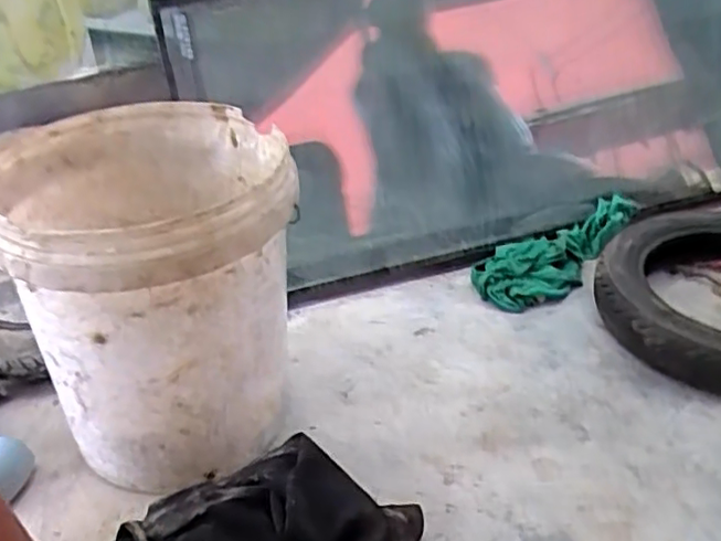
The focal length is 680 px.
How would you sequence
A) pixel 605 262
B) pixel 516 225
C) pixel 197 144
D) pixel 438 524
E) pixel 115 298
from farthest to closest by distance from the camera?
pixel 516 225 > pixel 605 262 > pixel 197 144 > pixel 438 524 > pixel 115 298

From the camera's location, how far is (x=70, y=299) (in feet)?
1.950

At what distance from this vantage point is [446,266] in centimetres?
109.5

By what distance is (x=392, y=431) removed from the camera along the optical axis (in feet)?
2.728

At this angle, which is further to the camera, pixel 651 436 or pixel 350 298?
pixel 350 298

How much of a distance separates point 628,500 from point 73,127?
73.8 cm

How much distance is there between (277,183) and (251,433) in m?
0.301

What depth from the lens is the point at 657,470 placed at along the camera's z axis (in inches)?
30.13

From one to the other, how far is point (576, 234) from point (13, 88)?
0.907 m

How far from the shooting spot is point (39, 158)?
74.3 cm

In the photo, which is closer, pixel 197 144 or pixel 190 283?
pixel 190 283

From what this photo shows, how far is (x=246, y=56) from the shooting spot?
39.64 inches

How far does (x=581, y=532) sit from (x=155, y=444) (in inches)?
17.78

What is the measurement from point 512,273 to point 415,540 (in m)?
0.487

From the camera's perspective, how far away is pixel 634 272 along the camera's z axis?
954mm

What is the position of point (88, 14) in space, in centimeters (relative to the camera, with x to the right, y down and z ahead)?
(-40.8, -38.4, 100.8)

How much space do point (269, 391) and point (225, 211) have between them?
0.270m

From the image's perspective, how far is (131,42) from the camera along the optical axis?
1023 millimetres

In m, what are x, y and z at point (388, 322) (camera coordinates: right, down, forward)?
(0.040, 0.077, 1.004)

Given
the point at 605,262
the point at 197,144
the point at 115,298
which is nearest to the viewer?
the point at 115,298

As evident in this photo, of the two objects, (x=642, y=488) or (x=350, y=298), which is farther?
(x=350, y=298)

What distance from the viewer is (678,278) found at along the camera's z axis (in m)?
1.056

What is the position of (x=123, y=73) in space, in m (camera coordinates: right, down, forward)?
(-0.375, -0.311, 1.063)
